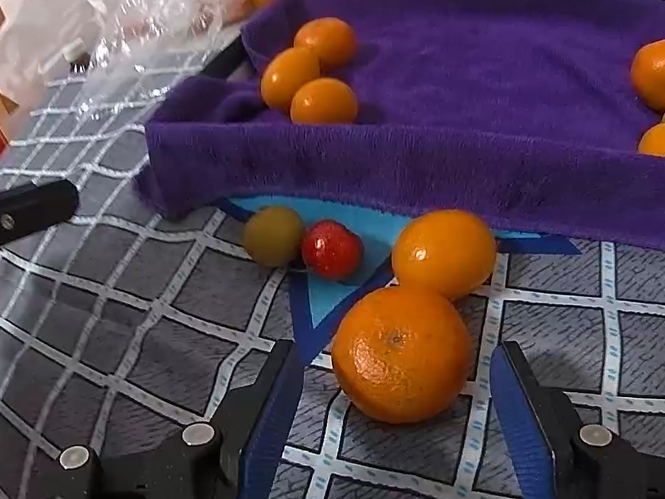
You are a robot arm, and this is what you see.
the larger orange seen at [401, 347] how wide
[A] 57 mm
[B] 39 mm
[C] 27 mm
[D] 82 mm
B
open gripper how much for the red fruit seen at [330, 248]?
[A] 40 mm
[B] 23 mm
B
What's the distance from my viewpoint to the red fruit seen at [330, 248]?
[A] 454 mm
[B] 90 mm
[C] 264 mm
[D] 154 mm
D
I want the one farther from the camera, the purple towel seen at [499, 104] or the larger orange seen at [401, 347].
[A] the larger orange
[B] the purple towel
B
